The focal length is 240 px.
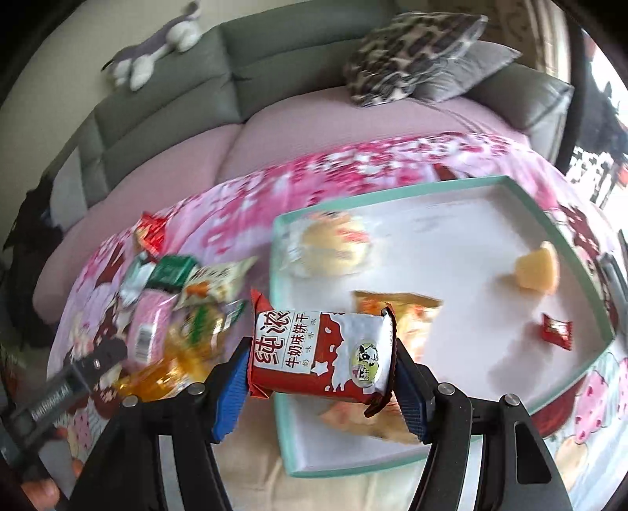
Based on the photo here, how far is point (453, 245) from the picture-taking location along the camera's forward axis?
0.21 meters

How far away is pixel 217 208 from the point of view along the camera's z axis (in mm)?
334

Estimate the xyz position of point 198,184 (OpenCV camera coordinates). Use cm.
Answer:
(-27.7, -21.5, 47.7)

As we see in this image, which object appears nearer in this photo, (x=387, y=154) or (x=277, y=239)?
(x=277, y=239)

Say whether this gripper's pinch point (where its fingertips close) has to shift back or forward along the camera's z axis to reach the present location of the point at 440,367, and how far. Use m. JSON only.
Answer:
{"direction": "forward", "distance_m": 0.022}

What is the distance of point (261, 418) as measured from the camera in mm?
160

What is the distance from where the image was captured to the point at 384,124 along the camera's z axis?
0.39 m

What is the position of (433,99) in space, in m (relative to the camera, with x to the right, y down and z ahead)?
(0.268, -0.417, 0.403)

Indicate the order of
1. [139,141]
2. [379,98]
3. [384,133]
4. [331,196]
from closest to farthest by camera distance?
[331,196]
[384,133]
[379,98]
[139,141]

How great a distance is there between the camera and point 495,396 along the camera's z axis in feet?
0.41

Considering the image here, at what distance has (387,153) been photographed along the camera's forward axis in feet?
1.07

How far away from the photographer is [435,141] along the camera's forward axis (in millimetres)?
328

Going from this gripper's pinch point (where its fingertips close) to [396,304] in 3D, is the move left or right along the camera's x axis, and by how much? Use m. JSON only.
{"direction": "right", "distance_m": 0.052}

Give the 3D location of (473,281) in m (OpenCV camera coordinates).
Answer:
(0.135, 0.003, 0.180)

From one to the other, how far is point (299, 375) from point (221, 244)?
236 mm

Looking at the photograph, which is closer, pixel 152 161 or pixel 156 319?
pixel 156 319

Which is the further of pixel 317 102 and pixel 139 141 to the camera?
pixel 139 141

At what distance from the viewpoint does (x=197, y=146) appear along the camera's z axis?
63.5 cm

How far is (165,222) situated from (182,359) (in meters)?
0.23

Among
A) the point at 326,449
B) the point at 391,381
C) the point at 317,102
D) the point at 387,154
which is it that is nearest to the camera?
the point at 391,381

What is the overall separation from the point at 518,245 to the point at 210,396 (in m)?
0.28

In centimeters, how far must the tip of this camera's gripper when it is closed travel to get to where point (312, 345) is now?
3.4

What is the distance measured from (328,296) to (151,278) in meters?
0.23

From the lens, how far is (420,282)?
7.62 inches

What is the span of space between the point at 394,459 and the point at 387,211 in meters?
0.23

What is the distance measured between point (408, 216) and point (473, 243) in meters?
0.07

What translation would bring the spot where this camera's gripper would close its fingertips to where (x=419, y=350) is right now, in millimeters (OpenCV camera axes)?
(65, 11, 16)
